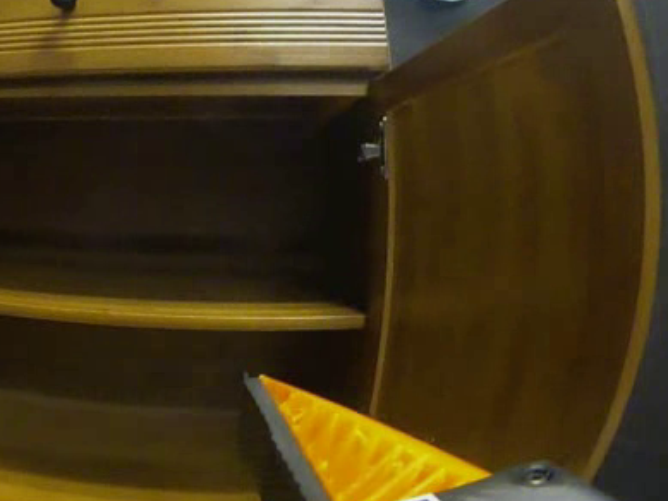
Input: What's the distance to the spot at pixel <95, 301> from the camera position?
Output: Its depth is about 47.8 centimeters.
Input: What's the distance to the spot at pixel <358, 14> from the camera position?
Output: Its depth is about 45.1 centimeters.
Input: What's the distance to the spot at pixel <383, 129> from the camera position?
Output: Its depth is about 45.0 centimeters.
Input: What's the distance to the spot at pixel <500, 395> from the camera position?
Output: Its depth is about 30.1 centimeters.
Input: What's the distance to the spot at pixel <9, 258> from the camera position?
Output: Its depth is about 71.4 centimeters.
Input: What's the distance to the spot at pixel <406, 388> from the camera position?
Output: Its depth is about 42.8 centimeters.
